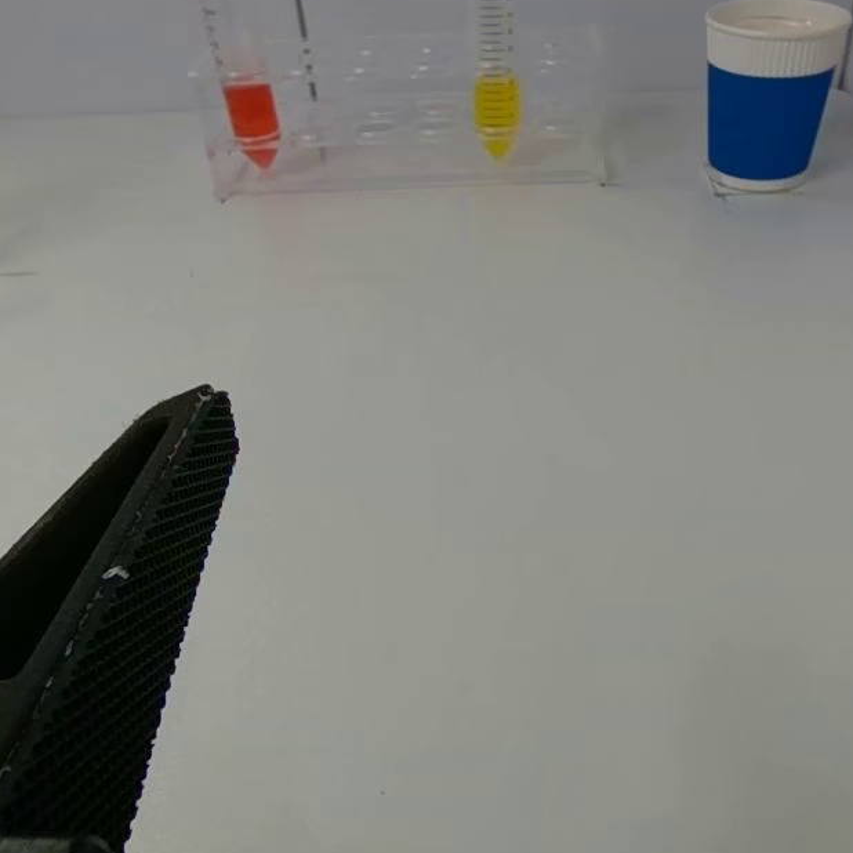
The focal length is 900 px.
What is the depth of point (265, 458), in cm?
34.3
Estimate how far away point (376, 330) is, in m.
0.41
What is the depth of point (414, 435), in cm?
35.1
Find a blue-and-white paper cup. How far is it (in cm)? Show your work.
Location: (776, 36)
Edge pixels: (708, 94), (827, 94)
Size in pixels = 827 - 708 = 119 px
Actual size: about 6.3 cm
Distance from the camera = focal length * actual size / size in pixels = 900 * 6.3 / 119 = 47.6 cm
